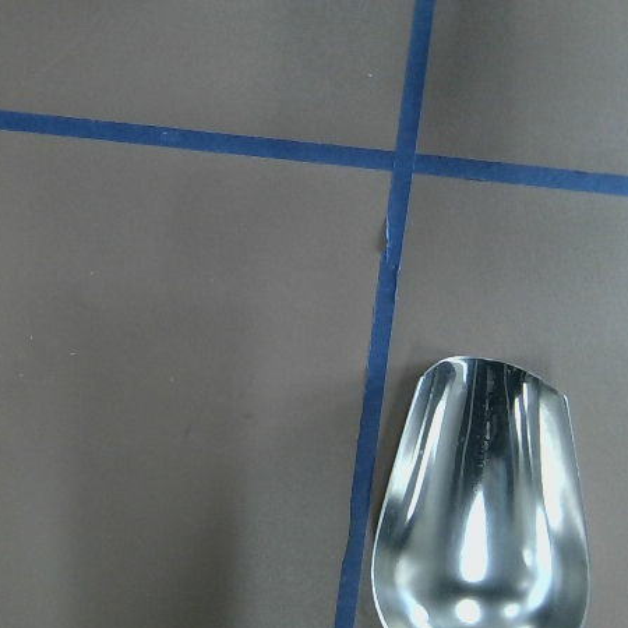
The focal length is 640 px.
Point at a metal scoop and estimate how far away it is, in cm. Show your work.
Pixel: (479, 550)
Endpoints: (381, 513), (582, 513)
Span in the image = 582 - 381 = 201 px
Actual span ≈ 9.5 cm
Distance = focal length · actual span / span in the image = 640 · 9.5 / 201 = 30.2 cm
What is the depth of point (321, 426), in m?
0.329
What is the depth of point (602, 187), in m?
0.319
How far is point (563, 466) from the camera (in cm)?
30.8
